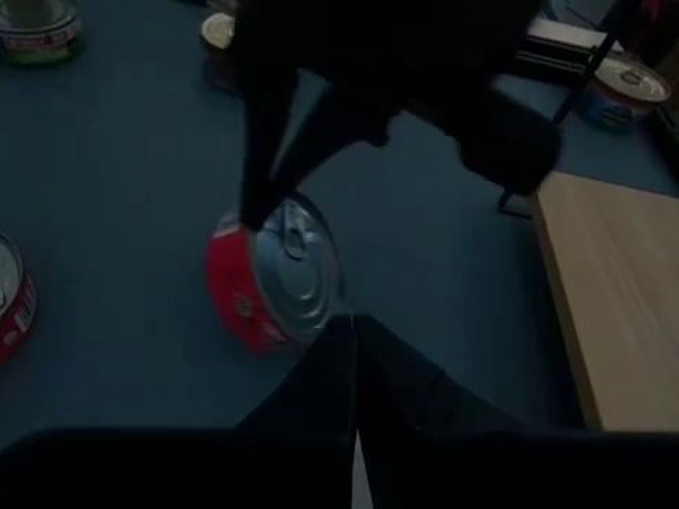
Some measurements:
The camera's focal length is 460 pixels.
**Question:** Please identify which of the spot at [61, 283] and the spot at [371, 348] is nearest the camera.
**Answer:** The spot at [371, 348]

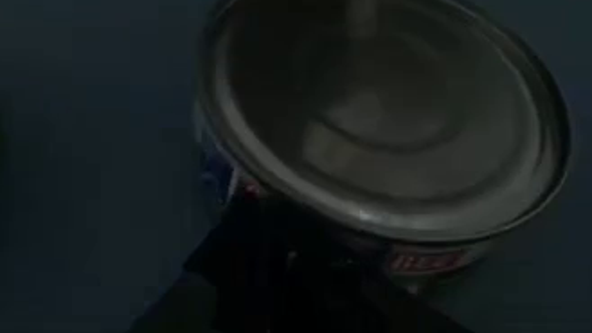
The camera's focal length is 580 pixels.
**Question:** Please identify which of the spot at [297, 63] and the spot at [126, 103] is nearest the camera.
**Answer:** The spot at [297, 63]

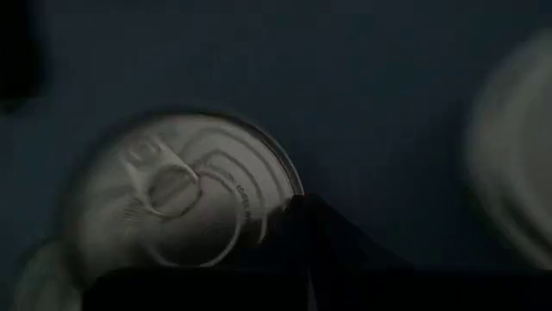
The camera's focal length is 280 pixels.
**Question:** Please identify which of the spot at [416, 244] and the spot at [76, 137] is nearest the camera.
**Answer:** The spot at [416, 244]

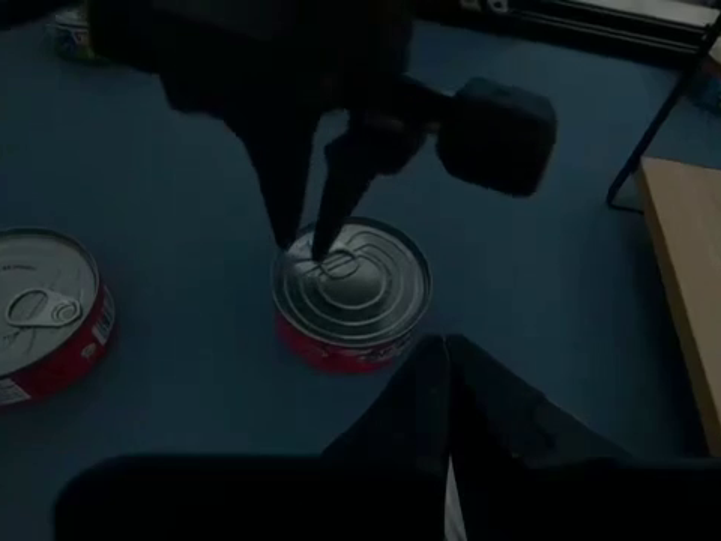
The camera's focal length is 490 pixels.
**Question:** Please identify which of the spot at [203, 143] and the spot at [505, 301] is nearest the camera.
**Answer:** The spot at [505, 301]

